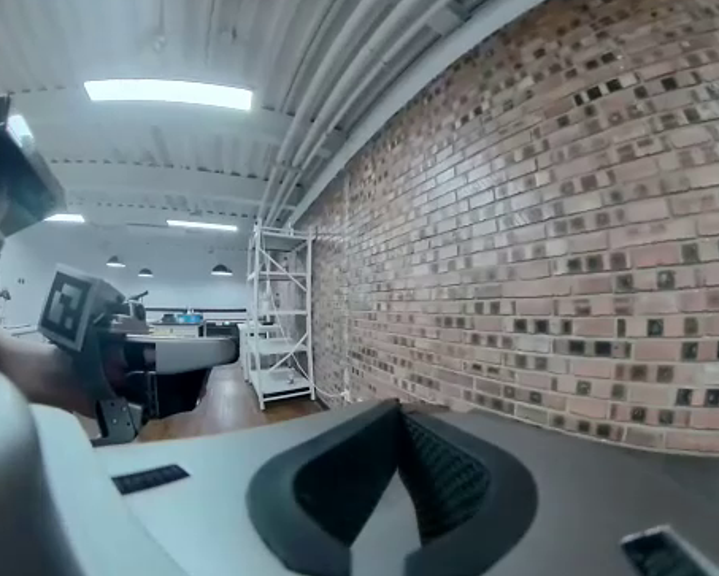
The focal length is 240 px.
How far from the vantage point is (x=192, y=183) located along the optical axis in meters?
3.229

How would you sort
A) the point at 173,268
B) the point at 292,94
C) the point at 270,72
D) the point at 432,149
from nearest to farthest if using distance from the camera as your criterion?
the point at 432,149 → the point at 270,72 → the point at 292,94 → the point at 173,268

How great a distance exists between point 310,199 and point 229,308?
10.652 feet

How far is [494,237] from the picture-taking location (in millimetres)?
783

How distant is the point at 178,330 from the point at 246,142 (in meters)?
3.277

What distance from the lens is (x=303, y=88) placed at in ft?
5.886

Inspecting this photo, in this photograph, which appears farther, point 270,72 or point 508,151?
point 270,72

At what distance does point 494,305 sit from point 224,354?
840 mm

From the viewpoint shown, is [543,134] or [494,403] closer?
[543,134]

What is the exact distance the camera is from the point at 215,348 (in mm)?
214

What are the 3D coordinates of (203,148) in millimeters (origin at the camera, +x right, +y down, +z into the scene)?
(-2106, -1796, 2663)

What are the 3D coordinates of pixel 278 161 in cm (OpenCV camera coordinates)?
(-88.9, -133.3, 234.2)

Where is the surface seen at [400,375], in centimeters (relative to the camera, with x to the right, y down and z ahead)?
(22.1, 48.8, 127.3)

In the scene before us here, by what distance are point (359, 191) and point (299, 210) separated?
6.738 feet

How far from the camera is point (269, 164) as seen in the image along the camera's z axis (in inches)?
125.90

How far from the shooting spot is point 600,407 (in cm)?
43.3

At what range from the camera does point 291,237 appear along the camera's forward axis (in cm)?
277.2

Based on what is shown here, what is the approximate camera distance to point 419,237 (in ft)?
3.799

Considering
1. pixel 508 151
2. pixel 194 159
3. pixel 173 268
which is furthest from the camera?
pixel 173 268

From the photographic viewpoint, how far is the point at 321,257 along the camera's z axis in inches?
99.45

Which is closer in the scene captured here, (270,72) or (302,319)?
(270,72)

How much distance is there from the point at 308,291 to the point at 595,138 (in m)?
2.681

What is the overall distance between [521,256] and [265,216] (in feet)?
14.286
